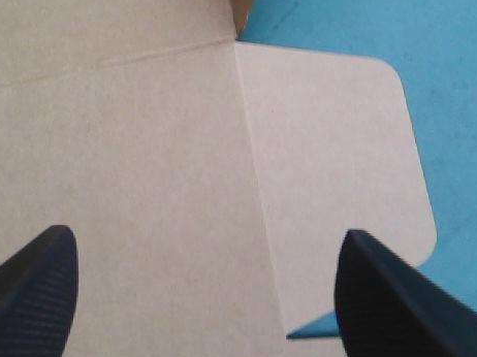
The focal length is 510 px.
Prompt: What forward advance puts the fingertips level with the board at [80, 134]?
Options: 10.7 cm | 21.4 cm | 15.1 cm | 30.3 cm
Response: 21.4 cm

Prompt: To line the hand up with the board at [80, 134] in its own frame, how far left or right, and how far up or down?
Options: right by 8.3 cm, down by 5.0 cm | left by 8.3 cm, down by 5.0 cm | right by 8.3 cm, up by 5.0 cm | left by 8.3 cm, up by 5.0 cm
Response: left by 8.3 cm, down by 5.0 cm

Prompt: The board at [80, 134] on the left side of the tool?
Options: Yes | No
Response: Yes

